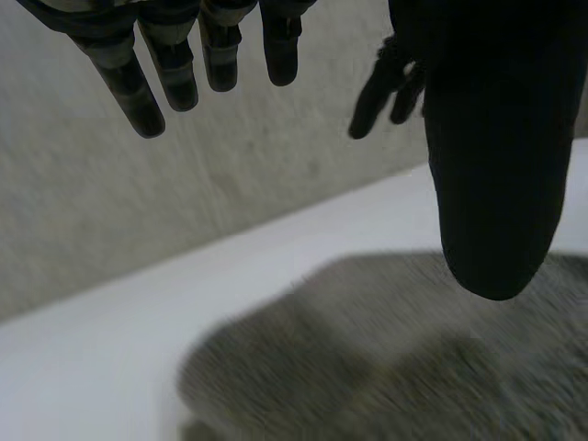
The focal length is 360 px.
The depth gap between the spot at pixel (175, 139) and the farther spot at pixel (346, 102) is 12.8 cm.
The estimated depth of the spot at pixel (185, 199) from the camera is 63.5 cm.
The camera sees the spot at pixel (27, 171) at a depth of 53.3 cm.
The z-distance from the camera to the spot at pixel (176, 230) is 63.6 cm.
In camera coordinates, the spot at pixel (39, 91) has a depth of 52.4 cm.
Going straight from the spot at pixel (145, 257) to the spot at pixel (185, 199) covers 12.0 cm.
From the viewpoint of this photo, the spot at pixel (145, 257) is 61.7 cm away.
